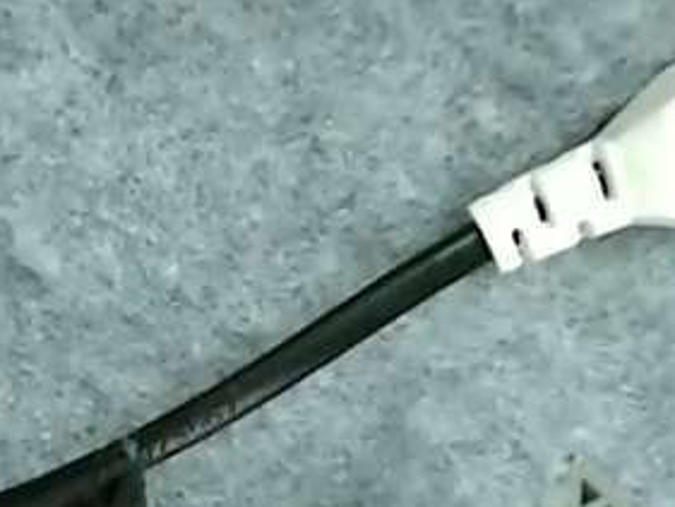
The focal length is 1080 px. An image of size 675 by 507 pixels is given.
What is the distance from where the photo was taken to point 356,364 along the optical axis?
14.2 cm

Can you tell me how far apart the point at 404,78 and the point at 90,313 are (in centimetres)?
4.8

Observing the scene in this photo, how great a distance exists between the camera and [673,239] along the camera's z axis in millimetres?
140

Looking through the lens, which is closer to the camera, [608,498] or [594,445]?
[608,498]

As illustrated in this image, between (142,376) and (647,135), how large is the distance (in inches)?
2.63

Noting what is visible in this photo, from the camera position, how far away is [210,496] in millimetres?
147

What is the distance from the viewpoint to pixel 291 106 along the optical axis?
129mm

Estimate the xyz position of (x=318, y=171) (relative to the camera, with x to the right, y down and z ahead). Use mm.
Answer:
(-2, -10, 132)

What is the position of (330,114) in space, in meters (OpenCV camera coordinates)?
(-0.001, -0.016, 0.130)

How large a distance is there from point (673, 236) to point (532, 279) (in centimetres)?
1.8

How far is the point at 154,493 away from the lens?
14.6 centimetres

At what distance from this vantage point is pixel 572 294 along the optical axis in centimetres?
14.1

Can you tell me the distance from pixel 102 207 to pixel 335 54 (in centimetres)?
3.3

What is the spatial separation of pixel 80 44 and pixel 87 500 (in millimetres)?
52

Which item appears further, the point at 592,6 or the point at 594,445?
the point at 594,445

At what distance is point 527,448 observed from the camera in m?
0.15

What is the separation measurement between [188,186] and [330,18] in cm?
2.5

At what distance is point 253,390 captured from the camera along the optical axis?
0.14 meters

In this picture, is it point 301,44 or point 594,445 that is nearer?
point 301,44

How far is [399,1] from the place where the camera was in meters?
0.13

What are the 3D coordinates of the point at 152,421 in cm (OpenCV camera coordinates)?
(-2.4, 2.2, 14.1)
